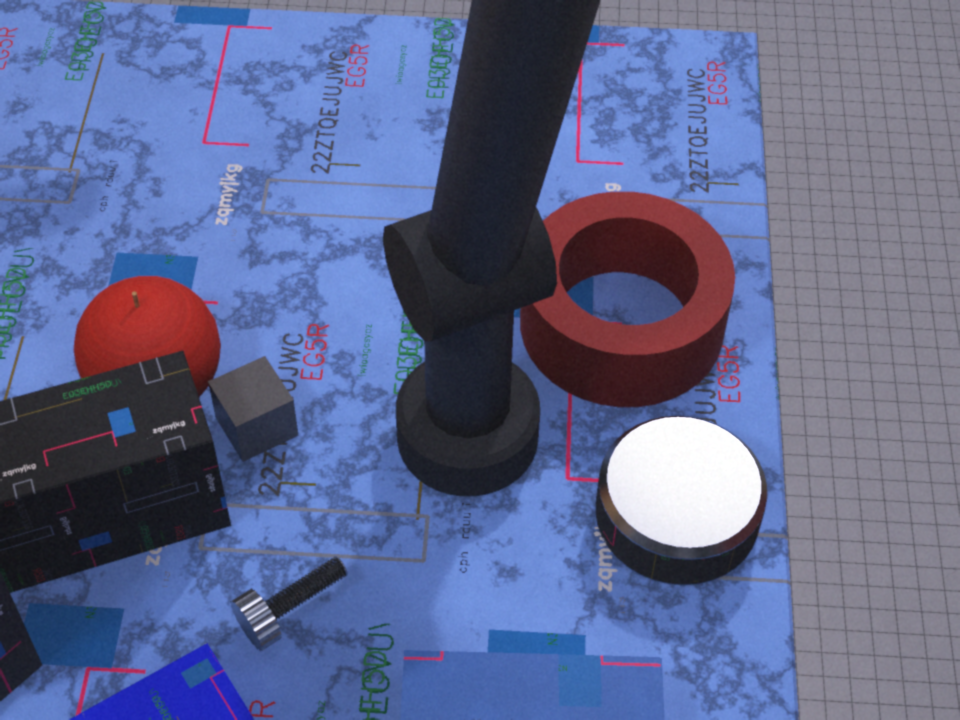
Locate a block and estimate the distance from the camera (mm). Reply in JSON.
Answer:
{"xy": [253, 408], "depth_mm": 853}

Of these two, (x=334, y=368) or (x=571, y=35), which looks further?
(x=334, y=368)

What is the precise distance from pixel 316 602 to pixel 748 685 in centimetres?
21.7

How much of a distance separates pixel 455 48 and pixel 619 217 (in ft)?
0.704

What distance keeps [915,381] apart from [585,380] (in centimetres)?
95.0

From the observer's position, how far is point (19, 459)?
30.61 inches

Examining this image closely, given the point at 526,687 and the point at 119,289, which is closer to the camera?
the point at 526,687

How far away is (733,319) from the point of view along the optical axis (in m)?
0.934

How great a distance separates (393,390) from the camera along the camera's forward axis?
2.958ft

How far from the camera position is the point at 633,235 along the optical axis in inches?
36.47

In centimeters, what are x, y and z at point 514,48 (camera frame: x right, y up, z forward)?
(1.2, 10.8, 56.9)

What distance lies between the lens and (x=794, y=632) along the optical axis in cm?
156.6

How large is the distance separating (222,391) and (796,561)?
89.3cm

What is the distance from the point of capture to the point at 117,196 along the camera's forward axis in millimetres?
985

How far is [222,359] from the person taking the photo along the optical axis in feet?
2.996

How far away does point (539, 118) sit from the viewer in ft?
2.004

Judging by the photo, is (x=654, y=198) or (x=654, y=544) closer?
(x=654, y=544)

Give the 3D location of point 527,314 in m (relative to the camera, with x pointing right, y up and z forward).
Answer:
(0.026, 0.025, 0.895)
